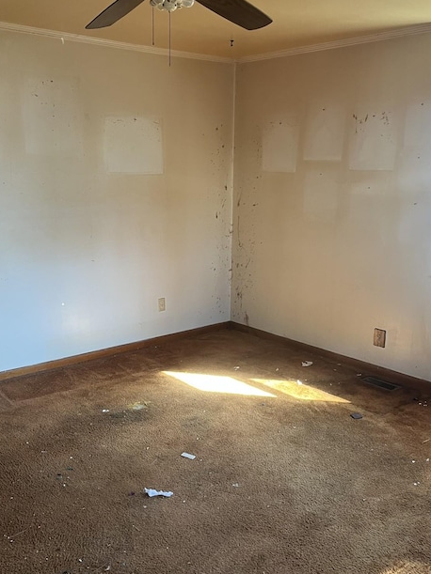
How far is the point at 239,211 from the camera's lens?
500cm

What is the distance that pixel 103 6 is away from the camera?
9.98 feet

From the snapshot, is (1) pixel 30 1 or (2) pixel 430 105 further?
(2) pixel 430 105

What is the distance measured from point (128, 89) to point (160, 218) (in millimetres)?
1038

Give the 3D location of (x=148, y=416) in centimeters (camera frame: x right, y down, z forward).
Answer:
(-41, 79, 335)

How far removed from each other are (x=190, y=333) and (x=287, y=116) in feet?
6.70

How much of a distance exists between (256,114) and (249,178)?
550mm

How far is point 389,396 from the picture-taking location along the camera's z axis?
369cm

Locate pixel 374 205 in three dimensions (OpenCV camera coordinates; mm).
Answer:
(1130, -585, 3939)

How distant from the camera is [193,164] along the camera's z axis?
4.70m

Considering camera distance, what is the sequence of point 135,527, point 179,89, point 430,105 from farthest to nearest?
point 179,89 → point 430,105 → point 135,527

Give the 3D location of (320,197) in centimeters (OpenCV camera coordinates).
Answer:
(82, -70, 429)

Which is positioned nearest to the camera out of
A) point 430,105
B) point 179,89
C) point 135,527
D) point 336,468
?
point 135,527

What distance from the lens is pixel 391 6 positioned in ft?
9.78

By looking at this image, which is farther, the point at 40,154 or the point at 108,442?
the point at 40,154

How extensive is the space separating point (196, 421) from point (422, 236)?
192 centimetres

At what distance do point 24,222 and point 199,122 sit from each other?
1.77 meters

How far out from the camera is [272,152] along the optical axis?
460 centimetres

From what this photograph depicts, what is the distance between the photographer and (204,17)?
3.23m

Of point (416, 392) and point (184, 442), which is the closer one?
point (184, 442)

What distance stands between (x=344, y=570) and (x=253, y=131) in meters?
3.58

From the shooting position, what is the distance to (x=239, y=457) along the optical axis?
291 cm

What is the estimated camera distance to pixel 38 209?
3.85 meters
